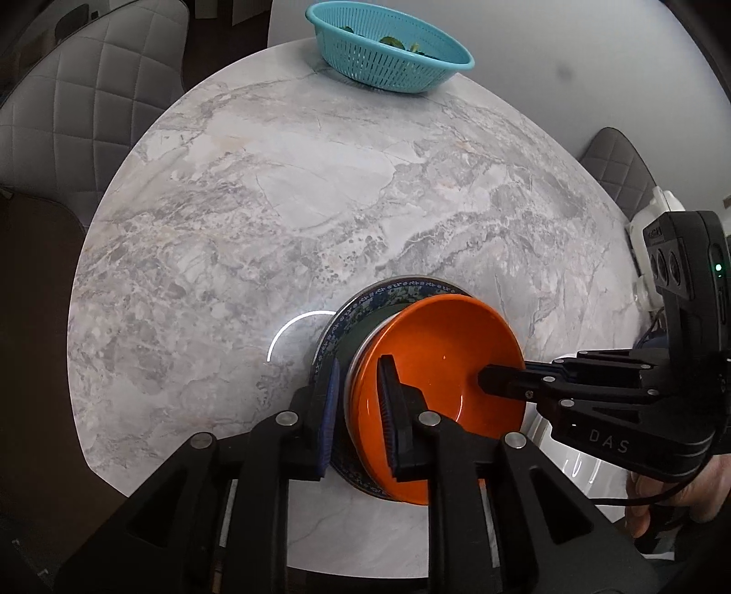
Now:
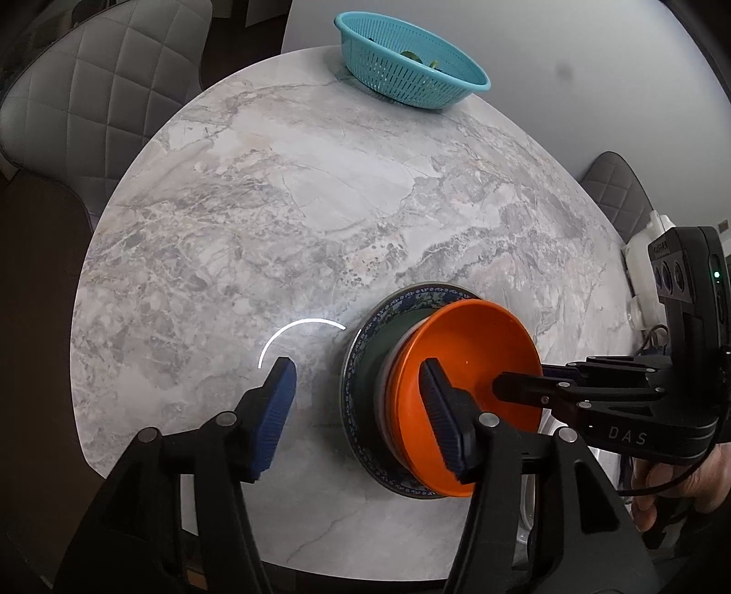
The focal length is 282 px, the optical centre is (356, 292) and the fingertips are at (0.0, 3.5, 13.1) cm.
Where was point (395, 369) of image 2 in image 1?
[360, 368]
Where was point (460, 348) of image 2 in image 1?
[436, 343]
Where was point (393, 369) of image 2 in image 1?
[358, 368]
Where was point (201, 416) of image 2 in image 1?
[188, 419]
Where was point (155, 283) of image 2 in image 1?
[138, 293]
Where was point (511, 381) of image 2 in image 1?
[497, 373]
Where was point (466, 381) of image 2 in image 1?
[445, 375]
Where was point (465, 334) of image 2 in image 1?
[440, 329]
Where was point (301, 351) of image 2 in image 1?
[278, 352]
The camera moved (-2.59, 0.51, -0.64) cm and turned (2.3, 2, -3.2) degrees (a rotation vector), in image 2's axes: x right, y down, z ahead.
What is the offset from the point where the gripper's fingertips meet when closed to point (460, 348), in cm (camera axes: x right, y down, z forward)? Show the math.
Match in image 1: (436, 343)
Lens distortion: too large to triangulate
Depth by eye: about 17.7 cm
Right of the camera: about 7.0 cm
Down from the camera: about 3.7 cm
From the fingertips = (right, down, depth) - fingertips = (7.0, 3.7, 17.7) - (0.0, 3.5, 13.1) = (7.0, 0.2, 4.6) cm
Would closing now pinch that exact spot? no
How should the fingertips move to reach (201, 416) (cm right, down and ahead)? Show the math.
Match in image 1: (188, 419)
Lens distortion: too large to triangulate
Depth by eye: about 16.0 cm
Right of the camera: about -10.7 cm
Down from the camera: about 8.5 cm
From the fingertips = (right, down, depth) - fingertips = (-10.7, 8.5, 16.0) - (0.0, 3.5, 13.1) = (-10.7, 5.0, 2.9) cm
Would closing now pinch that exact spot? no
